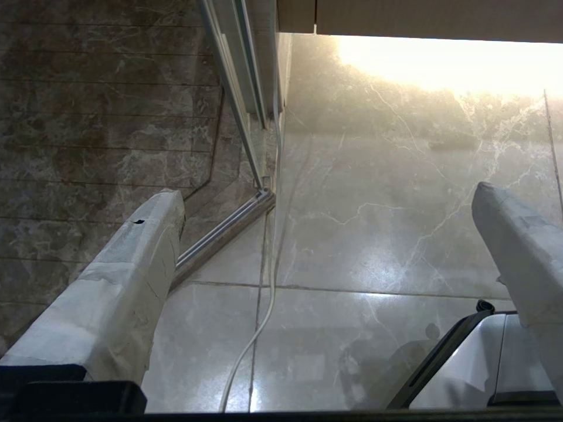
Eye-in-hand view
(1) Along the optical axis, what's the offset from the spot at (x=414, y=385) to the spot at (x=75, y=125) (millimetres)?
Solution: about 342 millimeters
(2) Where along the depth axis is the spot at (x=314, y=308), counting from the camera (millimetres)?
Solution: about 622 millimeters
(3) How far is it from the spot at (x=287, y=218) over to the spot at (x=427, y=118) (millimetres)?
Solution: about 341 millimeters
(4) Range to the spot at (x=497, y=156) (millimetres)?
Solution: about 708 millimeters
